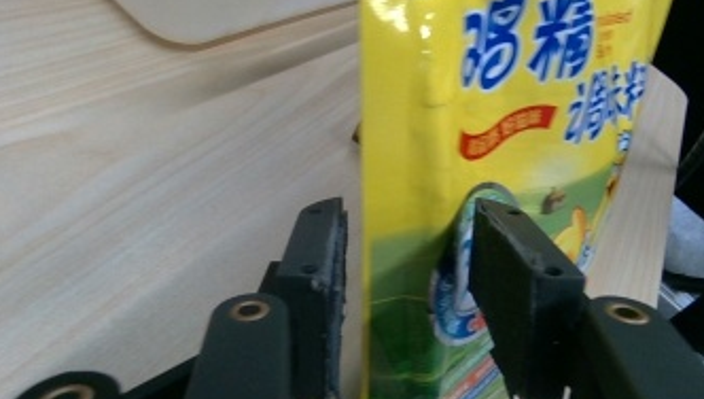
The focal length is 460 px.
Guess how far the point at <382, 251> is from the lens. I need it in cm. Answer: Roughly 8.9 centimeters.
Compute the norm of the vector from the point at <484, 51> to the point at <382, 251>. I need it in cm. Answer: Roughly 4.3 centimeters.
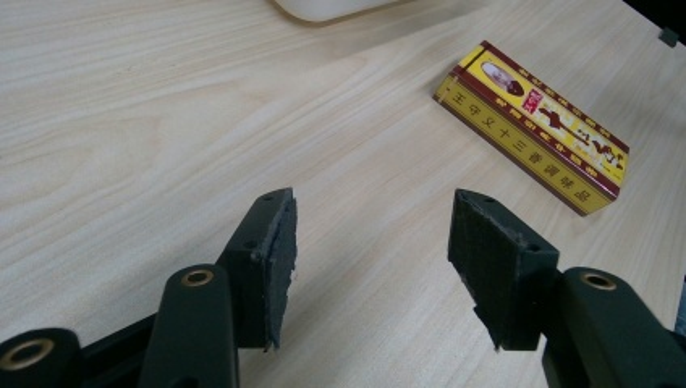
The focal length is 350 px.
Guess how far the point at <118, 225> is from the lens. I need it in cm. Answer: Roughly 13.2 centimeters.
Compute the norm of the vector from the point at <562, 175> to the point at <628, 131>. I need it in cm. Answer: Roughly 14.4 centimeters.
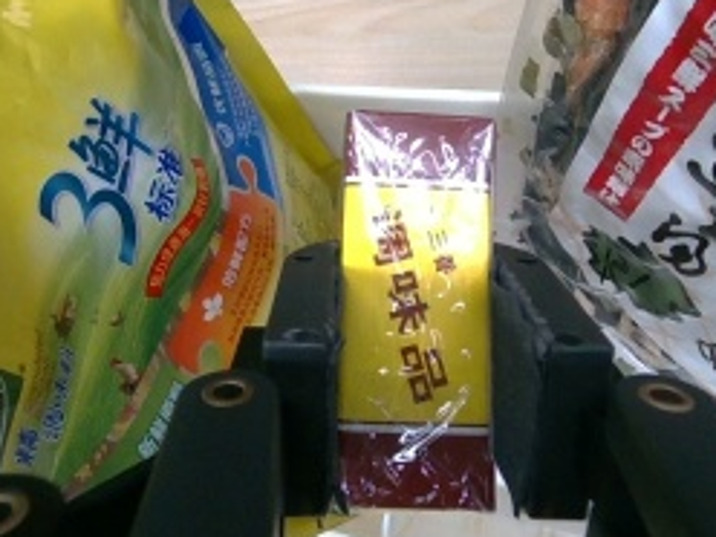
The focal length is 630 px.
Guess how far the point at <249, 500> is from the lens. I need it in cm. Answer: Roughly 5.5 centimeters.
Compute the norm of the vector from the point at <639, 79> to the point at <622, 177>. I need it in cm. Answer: Roughly 2.9 centimeters.
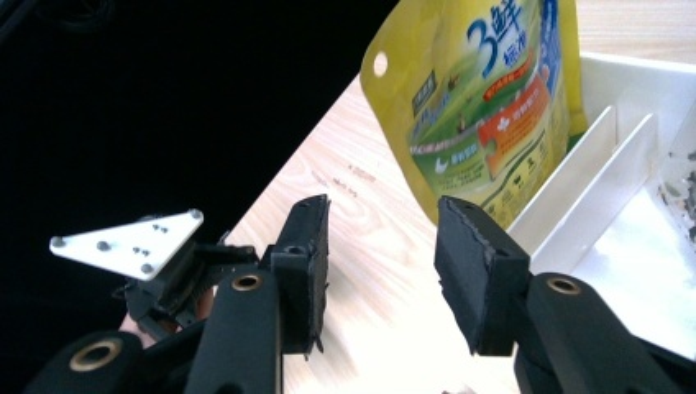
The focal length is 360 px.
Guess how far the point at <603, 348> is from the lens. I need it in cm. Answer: Roughly 5.2 centimeters.
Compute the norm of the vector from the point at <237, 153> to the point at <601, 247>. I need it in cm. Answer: Roughly 97.2 centimeters.
